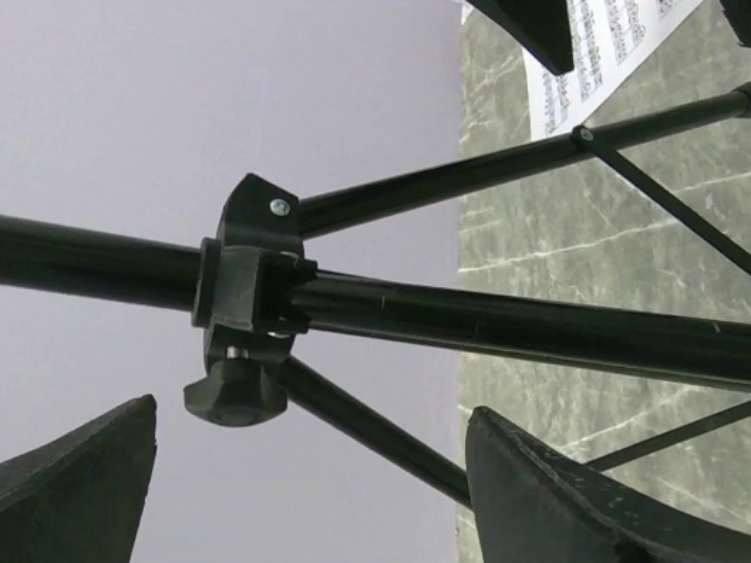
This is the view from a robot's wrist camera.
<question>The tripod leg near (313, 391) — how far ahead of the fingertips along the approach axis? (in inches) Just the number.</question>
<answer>1.5</answer>
